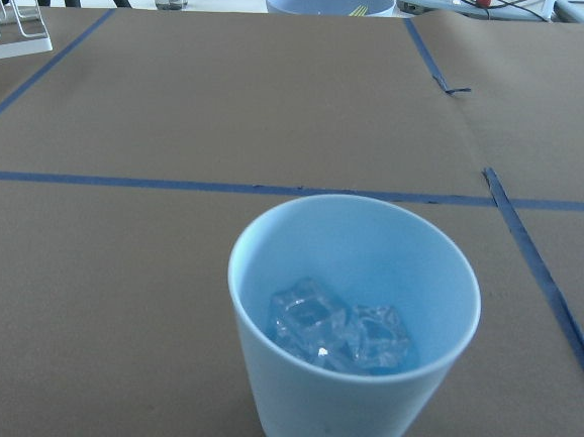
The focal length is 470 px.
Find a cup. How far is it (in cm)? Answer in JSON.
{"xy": [369, 249], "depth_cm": 18.8}
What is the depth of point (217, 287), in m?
0.254
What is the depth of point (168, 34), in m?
0.574
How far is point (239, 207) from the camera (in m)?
0.308
